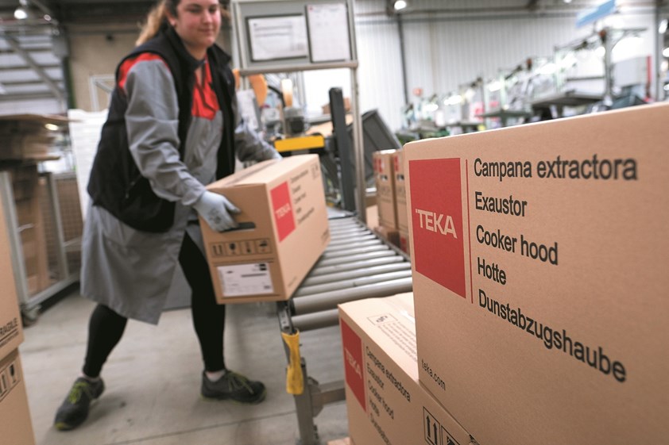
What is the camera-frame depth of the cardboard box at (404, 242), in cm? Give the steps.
Opposite edges: (406, 232), (408, 257)
True size across the view ≈ 11.7 cm
Size in the image = √((408 − 406)² + (257 − 232)²) = 25 px
Focal length ≈ 440 px
Depth = focal length × true size ÷ size in the image = 440 × 11.7 ÷ 25 = 205.9 cm
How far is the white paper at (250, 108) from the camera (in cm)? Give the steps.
Opposite edges: (246, 89), (254, 131)
True size across the view ≈ 26.5 cm
Size in the image = √((254 − 246)² + (131 − 89)²) = 43 px
Depth = focal length × true size ÷ size in the image = 440 × 26.5 ÷ 43 = 271.2 cm
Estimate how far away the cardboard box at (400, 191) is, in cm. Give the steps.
Opposite edges: (397, 150), (403, 232)
True size across the view ≈ 36.8 cm
Size in the image = √((403 − 397)² + (232 − 150)²) = 82 px
Depth = focal length × true size ÷ size in the image = 440 × 36.8 ÷ 82 = 197.5 cm
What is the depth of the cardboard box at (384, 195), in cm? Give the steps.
Opposite edges: (385, 150), (385, 229)
True size across the view ≈ 38.7 cm
Size in the image = 229 − 150 = 79 px
Depth = focal length × true size ÷ size in the image = 440 × 38.7 ÷ 79 = 215.5 cm
